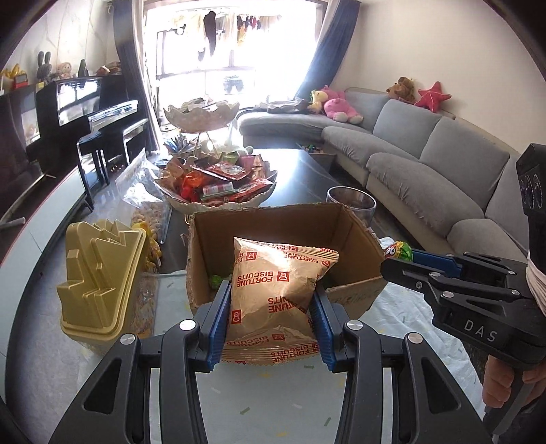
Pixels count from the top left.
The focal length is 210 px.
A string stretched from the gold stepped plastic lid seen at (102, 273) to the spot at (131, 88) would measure 2.562 m.
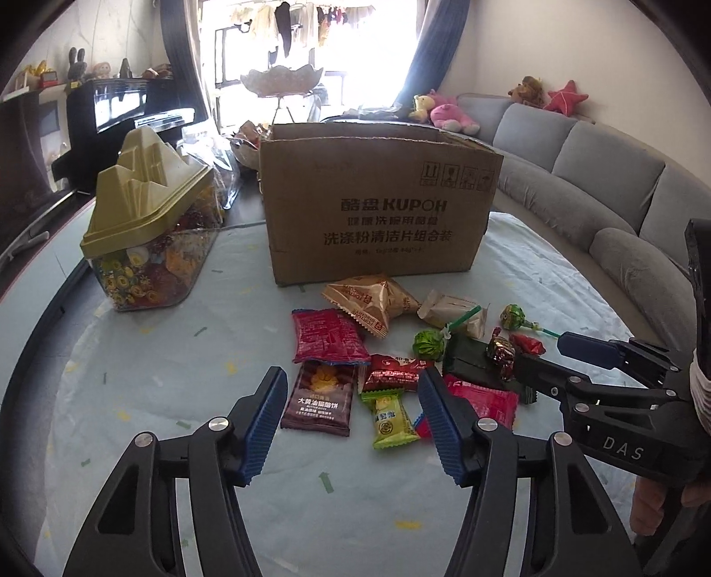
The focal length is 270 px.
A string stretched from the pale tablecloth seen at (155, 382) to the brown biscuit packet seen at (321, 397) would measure 0.145 m.
